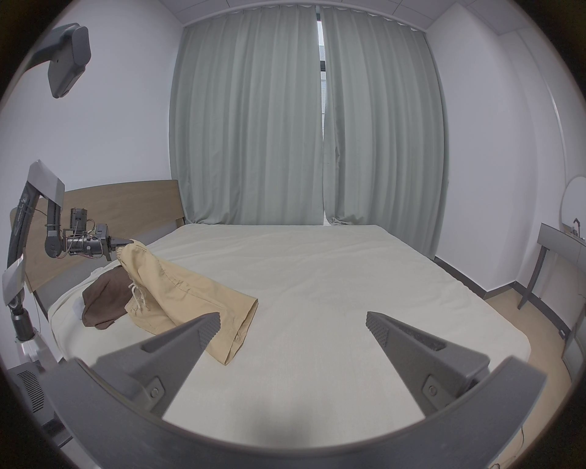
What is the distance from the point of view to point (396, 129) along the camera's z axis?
1.130m

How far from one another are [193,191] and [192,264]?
3.338 ft

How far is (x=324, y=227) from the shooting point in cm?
136.2

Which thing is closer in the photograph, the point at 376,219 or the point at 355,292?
the point at 355,292

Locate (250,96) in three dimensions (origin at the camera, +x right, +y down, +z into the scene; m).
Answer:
(-0.369, -1.215, 1.083)

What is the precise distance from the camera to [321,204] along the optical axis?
142.0 centimetres

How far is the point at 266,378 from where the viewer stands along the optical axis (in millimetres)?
259

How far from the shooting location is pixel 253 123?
118.9cm

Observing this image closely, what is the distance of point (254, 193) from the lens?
4.658 feet

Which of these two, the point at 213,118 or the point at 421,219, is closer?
the point at 213,118

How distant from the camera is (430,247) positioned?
4.698 feet

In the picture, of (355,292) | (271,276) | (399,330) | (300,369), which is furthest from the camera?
(271,276)

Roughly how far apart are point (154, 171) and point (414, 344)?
180.6 centimetres

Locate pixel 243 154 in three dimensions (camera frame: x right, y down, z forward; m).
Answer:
(-0.444, -0.732, 1.303)

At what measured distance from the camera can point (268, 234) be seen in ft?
3.849

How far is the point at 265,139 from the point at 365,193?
3.321ft

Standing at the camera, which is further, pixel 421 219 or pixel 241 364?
pixel 421 219

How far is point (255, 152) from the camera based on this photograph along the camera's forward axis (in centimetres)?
128.7

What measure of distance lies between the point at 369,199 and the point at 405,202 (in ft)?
1.231

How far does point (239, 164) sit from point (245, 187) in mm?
221

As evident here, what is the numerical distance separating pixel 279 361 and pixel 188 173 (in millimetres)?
1709

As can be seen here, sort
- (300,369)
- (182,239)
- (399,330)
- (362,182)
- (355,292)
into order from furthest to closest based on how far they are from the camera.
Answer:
(362,182) > (182,239) > (355,292) > (300,369) > (399,330)

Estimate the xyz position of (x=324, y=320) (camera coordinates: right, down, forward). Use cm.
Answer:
(9.1, 24.3, 41.6)
